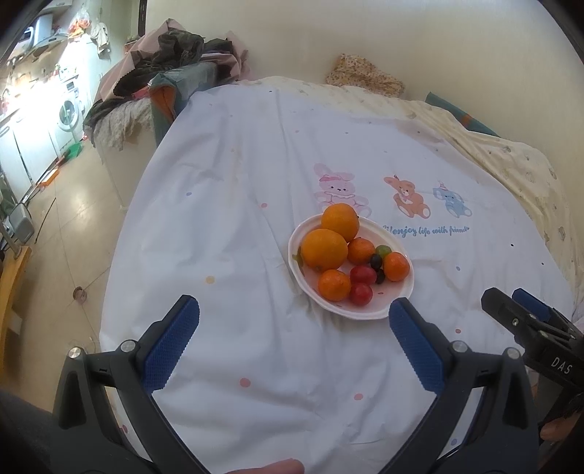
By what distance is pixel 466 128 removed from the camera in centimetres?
92.1

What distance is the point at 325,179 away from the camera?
46.5 centimetres

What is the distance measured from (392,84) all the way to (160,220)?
1830mm

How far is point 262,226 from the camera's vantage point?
0.341 metres

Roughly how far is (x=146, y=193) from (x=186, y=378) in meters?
0.297

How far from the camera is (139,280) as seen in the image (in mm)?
233

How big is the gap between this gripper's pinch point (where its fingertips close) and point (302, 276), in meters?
0.160

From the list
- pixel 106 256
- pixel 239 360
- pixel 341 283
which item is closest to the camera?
pixel 239 360

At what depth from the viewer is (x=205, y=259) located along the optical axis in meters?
0.270

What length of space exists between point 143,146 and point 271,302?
2.295 ft

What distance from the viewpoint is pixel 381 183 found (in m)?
0.483

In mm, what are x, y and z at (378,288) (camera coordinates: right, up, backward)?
(127, -81, -314)

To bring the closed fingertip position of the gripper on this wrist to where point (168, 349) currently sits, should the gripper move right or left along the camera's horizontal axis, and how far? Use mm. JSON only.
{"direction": "left", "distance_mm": 50}

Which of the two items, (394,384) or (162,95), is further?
(162,95)

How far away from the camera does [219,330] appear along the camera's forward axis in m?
0.218

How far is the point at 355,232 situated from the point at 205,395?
29.5cm

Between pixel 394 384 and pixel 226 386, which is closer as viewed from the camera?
pixel 226 386

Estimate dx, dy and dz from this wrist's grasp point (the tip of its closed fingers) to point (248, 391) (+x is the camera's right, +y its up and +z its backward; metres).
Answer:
(-0.044, -0.121, -0.049)

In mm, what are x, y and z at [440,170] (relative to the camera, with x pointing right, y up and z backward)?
(479, 209, -601)

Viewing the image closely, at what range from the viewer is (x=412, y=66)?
1243 mm

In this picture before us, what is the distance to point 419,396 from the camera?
187 millimetres

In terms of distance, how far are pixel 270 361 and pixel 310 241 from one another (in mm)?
161

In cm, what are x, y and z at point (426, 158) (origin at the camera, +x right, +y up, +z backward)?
(45.0, 25.6, -63.6)

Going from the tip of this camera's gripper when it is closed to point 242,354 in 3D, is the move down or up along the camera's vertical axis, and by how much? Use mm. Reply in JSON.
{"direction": "down", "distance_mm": 90}

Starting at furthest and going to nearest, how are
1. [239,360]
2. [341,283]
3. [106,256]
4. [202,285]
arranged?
[106,256] > [341,283] > [202,285] > [239,360]

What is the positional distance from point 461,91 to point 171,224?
1889 millimetres

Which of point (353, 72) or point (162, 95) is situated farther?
point (353, 72)
